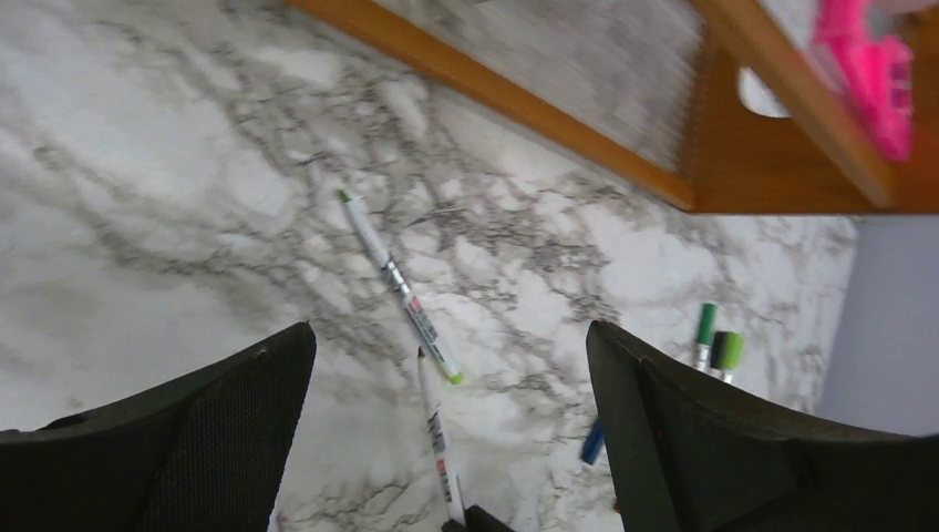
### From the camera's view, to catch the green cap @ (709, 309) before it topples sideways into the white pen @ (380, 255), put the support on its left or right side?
left

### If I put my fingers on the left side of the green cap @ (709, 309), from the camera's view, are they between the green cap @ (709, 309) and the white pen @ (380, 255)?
yes

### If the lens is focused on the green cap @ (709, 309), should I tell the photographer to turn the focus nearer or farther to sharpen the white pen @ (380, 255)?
nearer

